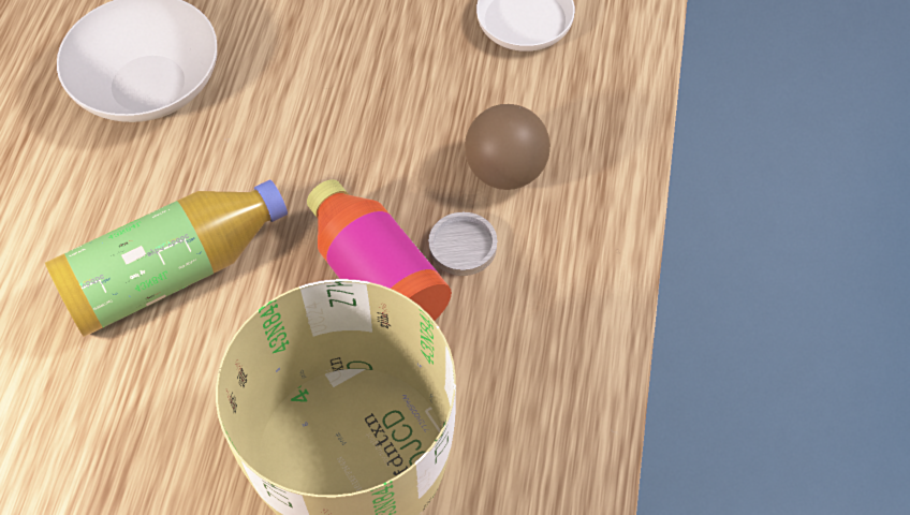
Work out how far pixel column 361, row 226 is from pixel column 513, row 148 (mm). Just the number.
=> 131
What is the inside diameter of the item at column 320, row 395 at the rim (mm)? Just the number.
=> 146
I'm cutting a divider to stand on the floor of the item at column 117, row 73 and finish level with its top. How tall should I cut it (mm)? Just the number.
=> 38
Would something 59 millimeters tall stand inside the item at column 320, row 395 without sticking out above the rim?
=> Yes
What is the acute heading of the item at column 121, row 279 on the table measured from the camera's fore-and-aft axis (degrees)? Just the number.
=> 60
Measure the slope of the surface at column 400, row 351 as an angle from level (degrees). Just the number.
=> 84
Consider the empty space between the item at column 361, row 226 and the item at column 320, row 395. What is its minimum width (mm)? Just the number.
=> 11
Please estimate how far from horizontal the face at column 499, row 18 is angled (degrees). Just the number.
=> 0
